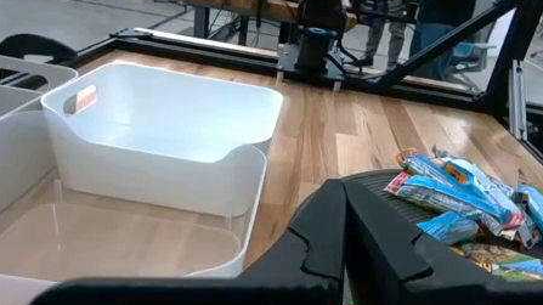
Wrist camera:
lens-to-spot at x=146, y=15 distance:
333.9 centimeters.
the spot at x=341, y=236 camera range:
7.2 centimeters.
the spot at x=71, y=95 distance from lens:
38.0 centimeters.
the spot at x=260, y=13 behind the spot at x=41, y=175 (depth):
90.2 centimeters.
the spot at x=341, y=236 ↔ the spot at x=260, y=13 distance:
128.6 centimeters.
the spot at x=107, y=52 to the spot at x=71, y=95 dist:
33.6 centimeters.
